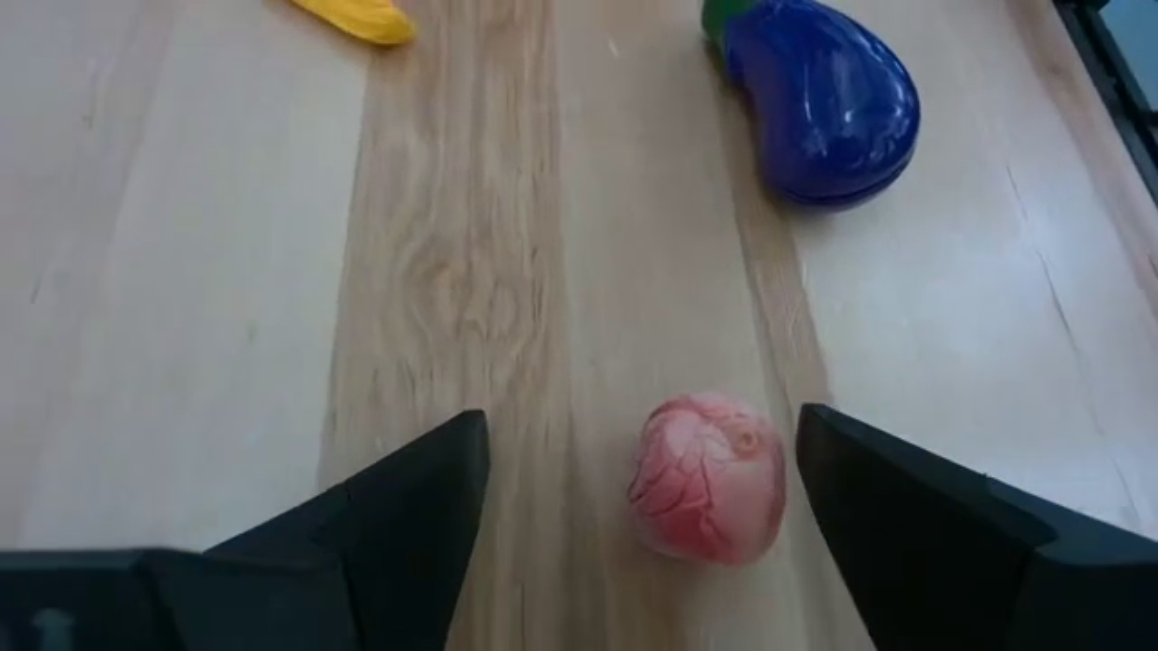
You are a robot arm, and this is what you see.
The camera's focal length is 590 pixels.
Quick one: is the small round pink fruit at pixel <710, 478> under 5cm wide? yes
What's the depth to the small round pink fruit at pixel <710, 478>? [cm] 9.8cm
